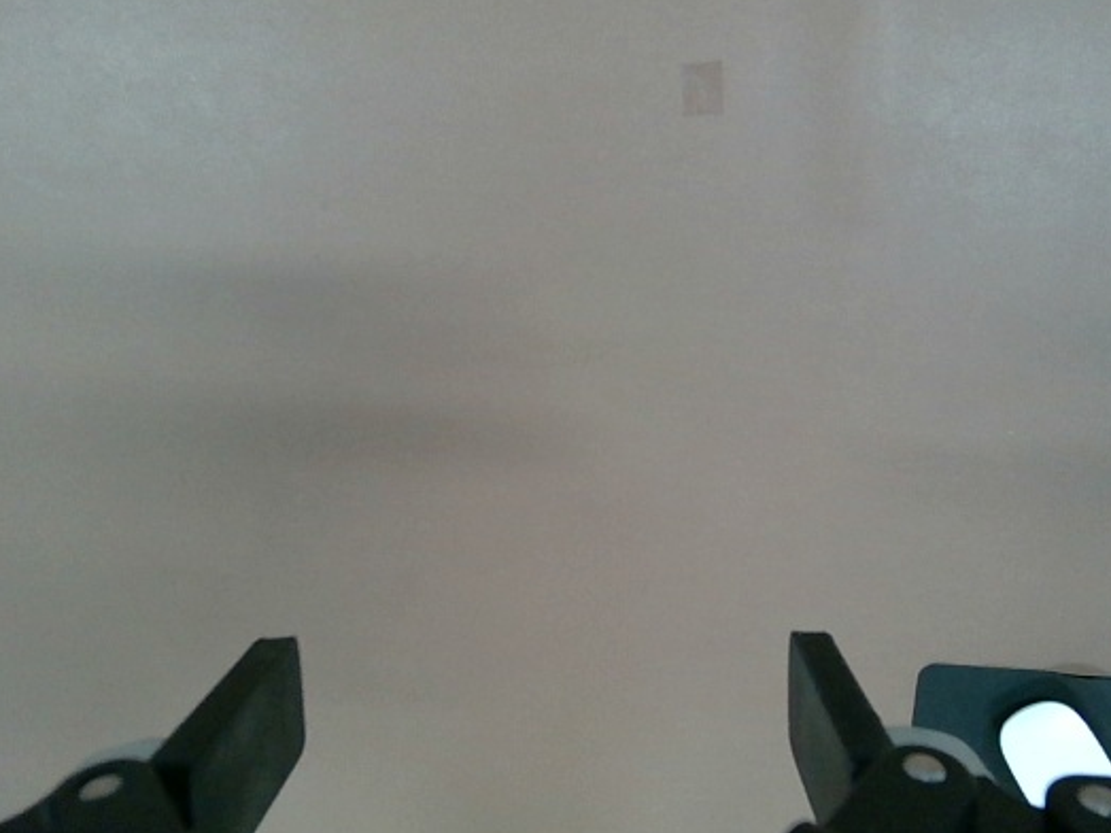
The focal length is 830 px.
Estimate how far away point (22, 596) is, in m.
0.557
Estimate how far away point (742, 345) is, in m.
0.502
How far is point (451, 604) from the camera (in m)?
0.544
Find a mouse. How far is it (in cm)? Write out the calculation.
Location: (1039, 744)
Opposite edges: (1011, 771), (1091, 731)
Apparent size = √((1091 - 1011)² + (771 - 731)²) = 89 px
Physical size ≈ 5.7 cm
Distance = focal length · physical size / apparent size = 830 · 5.7 / 89 = 53.2 cm
